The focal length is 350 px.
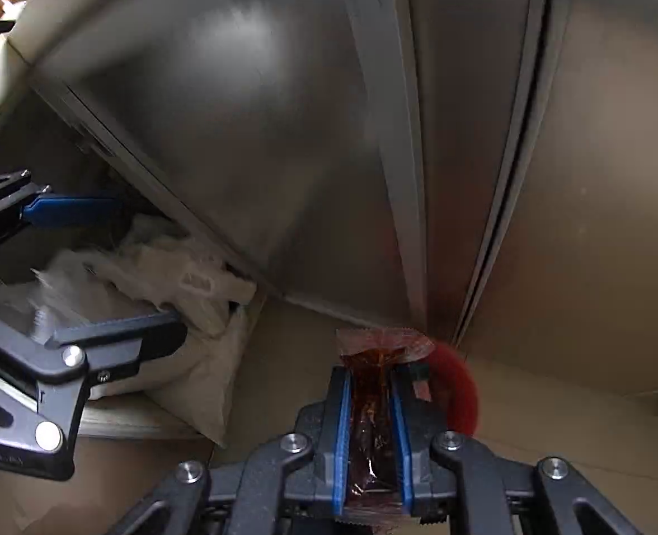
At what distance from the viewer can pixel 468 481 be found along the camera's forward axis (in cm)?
5.9

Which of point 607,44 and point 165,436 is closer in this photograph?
point 607,44

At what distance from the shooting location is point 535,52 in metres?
0.095

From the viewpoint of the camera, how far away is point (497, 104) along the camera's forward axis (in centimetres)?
13.1

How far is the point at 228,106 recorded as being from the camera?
0.209 metres

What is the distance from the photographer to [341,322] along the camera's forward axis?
0.676 m

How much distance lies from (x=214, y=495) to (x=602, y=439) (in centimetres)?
71.4

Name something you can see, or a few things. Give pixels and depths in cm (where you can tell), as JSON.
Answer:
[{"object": "white sack", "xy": [188, 354], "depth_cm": 58.6}, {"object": "clear sauce packet", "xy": [375, 393]}, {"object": "red bin", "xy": [456, 388]}]

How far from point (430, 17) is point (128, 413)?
1.910 feet

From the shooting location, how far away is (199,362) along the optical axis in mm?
604

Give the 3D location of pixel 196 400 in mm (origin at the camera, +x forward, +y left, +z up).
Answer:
(590, 265, -252)

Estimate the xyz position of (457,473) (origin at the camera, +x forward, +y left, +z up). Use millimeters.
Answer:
(64, -29, -47)

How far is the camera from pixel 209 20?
0.445ft

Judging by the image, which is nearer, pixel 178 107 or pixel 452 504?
pixel 452 504

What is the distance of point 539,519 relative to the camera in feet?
0.162

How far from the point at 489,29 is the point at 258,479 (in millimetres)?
164

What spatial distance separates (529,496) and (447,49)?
0.159 metres

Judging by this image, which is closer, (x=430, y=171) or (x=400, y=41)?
(x=400, y=41)
